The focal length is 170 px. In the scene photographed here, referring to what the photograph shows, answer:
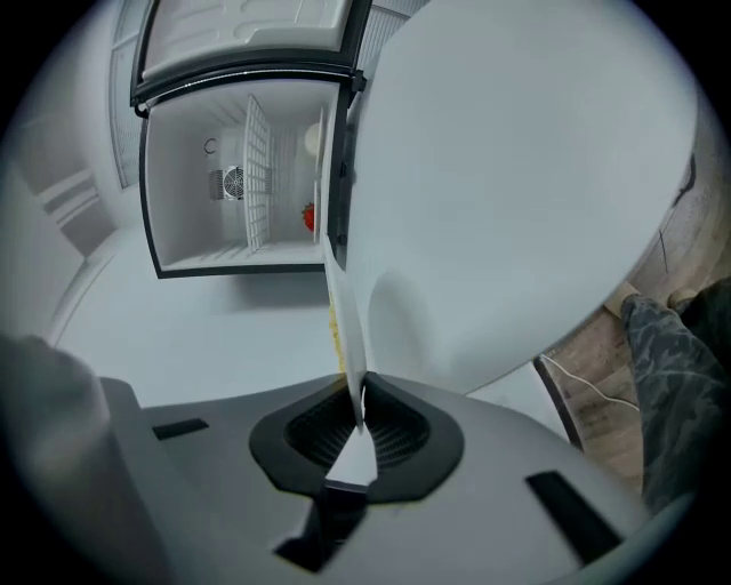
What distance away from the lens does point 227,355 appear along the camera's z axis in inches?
14.08

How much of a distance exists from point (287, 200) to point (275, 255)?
0.705 feet

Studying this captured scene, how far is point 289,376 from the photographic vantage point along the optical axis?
366mm

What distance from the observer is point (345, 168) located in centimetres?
30.1

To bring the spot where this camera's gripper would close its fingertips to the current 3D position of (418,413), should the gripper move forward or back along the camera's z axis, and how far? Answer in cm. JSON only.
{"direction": "back", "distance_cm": 4.7}

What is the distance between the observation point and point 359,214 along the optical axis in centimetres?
29.8

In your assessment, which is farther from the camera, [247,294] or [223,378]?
[247,294]

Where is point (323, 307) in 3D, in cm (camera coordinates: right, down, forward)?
(-13.0, 5.7, 52.5)

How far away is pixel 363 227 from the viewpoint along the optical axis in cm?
28.1

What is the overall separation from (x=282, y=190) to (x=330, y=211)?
252 millimetres

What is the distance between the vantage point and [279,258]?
1.179 feet

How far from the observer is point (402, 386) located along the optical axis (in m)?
0.084

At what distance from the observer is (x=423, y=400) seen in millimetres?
69

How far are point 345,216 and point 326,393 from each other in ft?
1.195

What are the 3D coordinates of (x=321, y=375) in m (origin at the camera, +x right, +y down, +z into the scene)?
(-0.107, 0.208, 0.385)

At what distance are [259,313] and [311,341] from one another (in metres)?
0.183

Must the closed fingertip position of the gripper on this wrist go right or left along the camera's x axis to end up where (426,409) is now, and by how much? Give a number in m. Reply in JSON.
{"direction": "right", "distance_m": 0.032}

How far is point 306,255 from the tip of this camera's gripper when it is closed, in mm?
340

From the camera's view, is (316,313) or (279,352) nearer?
(279,352)

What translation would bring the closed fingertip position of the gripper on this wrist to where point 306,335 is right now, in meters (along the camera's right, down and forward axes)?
(-0.155, 0.073, 0.345)

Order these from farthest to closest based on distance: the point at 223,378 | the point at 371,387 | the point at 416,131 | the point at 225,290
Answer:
the point at 225,290 → the point at 223,378 → the point at 416,131 → the point at 371,387

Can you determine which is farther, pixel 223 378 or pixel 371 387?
pixel 223 378

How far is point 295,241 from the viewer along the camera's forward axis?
480 mm

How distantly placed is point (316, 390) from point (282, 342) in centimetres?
40.6

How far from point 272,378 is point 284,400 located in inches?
14.94

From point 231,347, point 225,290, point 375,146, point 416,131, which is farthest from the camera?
point 225,290

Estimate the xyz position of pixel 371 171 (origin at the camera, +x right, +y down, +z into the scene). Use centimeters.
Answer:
(0.9, -17.6, 22.9)
